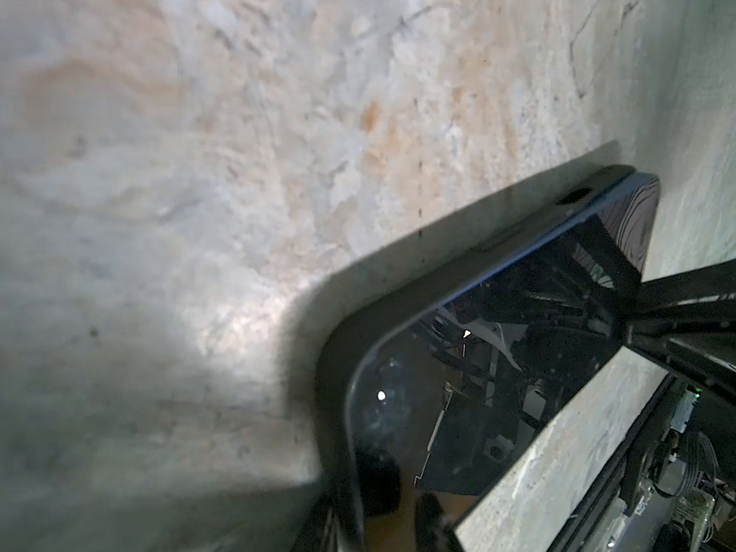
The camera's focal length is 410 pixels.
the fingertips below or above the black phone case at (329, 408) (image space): below
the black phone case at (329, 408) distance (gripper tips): 3.4 centimeters
